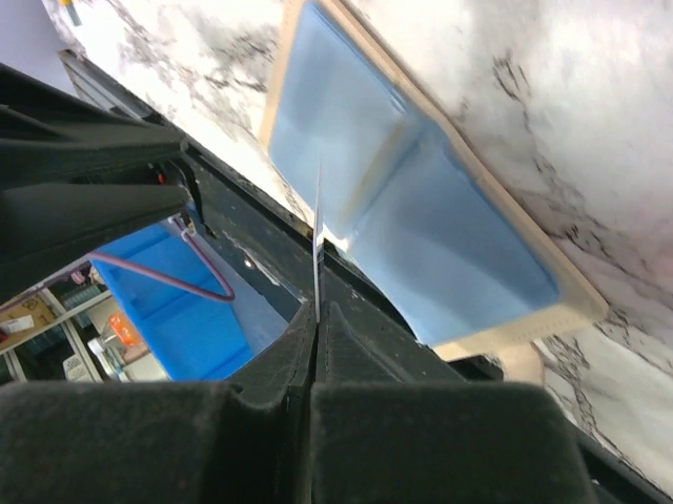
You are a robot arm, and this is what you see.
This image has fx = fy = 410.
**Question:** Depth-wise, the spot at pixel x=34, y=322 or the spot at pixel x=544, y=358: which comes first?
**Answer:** the spot at pixel x=544, y=358

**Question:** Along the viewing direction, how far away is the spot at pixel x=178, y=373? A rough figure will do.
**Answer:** 21 inches

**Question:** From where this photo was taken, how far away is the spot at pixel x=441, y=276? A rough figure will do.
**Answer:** 7 inches

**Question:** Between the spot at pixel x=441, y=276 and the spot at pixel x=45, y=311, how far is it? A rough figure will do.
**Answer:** 100 inches

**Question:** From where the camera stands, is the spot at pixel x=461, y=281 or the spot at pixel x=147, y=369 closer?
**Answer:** the spot at pixel x=461, y=281

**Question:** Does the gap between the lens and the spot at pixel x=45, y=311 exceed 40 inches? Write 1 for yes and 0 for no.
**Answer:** 1

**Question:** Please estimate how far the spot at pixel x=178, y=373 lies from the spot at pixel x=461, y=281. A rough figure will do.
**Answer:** 19 inches

